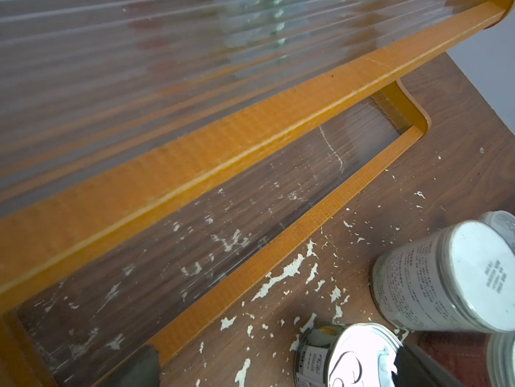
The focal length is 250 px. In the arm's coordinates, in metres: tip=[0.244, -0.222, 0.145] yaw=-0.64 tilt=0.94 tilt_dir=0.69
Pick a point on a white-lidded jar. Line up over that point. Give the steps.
White-lidded jar: pixel (448, 282)
Spot straight below the gripper: (226, 348)
Error right in the picture ≈ 0.155 m
Error up in the picture ≈ 0.044 m
Picture right, in the arm's axes = (cos(yaw), sin(yaw)) = (cos(-0.64), sin(-0.64)) = (0.802, -0.597)
Picture up, in the arm's axes = (-sin(yaw), cos(yaw)) = (0.597, 0.802)
Move = error right × picture right + error up × picture up = 0.155 × (0.802, -0.597) + 0.044 × (0.597, 0.802) = (0.151, -0.057) m
Target = tip + move = (0.244, -0.222) + (0.151, -0.057) = (0.395, -0.279) m
Length of the move = √(0.151² + (-0.057)²) = 0.161 m
Lined up before the move (within 0.02 m)? 0.161 ≥ 0.02, so no
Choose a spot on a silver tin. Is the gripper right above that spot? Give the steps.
Silver tin: pixel (343, 366)
Spot straight below the gripper: (226, 348)
Error right in the picture ≈ 0.076 m
Error up in the picture ≈ -0.010 m
Picture right, in the arm's axes = (cos(yaw), sin(yaw)) = (cos(-0.64), sin(-0.64)) = (0.802, -0.597)
Picture up, in the arm's axes = (-sin(yaw), cos(yaw)) = (0.597, 0.802)
Move = error right × picture right + error up × picture up = 0.076 × (0.802, -0.597) + (-0.010) × (0.597, 0.802) = (0.055, -0.053) m
Target = tip + move = (0.244, -0.222) + (0.055, -0.053) = (0.299, -0.275) m
Length of the move = √(0.055² + (-0.053)²) = 0.076 m
Lined up (within 0.02 m)? 0.076 ≥ 0.02, so no
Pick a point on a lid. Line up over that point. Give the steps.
Lid: pixel (480, 268)
Spot straight below the gripper: (226, 348)
Error right in the picture ≈ 0.184 m
Error up in the picture ≈ 0.055 m
Picture right, in the arm's axes = (cos(yaw), sin(yaw)) = (cos(-0.64), sin(-0.64)) = (0.802, -0.597)
Picture up, in the arm's axes = (-sin(yaw), cos(yaw)) = (0.597, 0.802)
Move = error right × picture right + error up × picture up = 0.184 × (0.802, -0.597) + 0.055 × (0.597, 0.802) = (0.180, -0.066) m
Target = tip + move = (0.244, -0.222) + (0.180, -0.066) = (0.424, -0.288) m
Length of the move = √(0.180² + (-0.066)²) = 0.192 m
Lined up before the move (within 0.02 m)? 0.192 ≥ 0.02, so no
